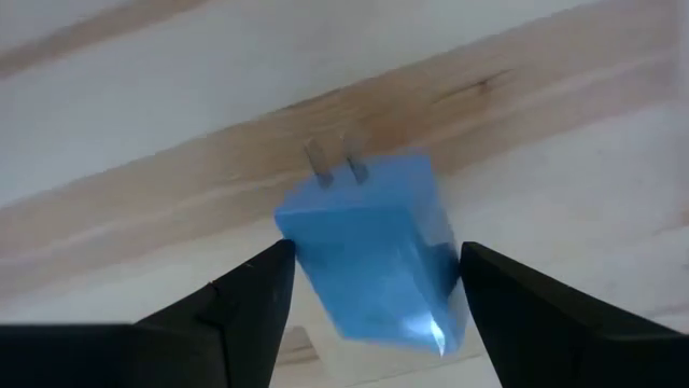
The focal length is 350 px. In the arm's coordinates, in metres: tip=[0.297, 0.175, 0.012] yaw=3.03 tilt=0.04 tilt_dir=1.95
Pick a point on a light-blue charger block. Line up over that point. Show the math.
Light-blue charger block: pixel (369, 231)
Spot straight below the gripper: (378, 256)
Error right in the image ≈ -0.004 m
Error up in the image ≈ 0.014 m
Image right, in the arm's axes = (cos(yaw), sin(yaw)) = (cos(3.03), sin(3.03)) = (-0.994, 0.111)
Image up, in the arm's axes = (-sin(yaw), cos(yaw)) = (-0.111, -0.994)
Move = error right · image right + error up · image up = -0.004 · (-0.994, 0.111) + 0.014 · (-0.111, -0.994) = (0.002, -0.014) m
Target = tip + move = (0.297, 0.175) + (0.002, -0.014) = (0.299, 0.161) m
Length of the move = √(0.002² + (-0.014)²) = 0.014 m
Lined up before moving (within 0.02 m)? 0.014 < 0.02, so yes
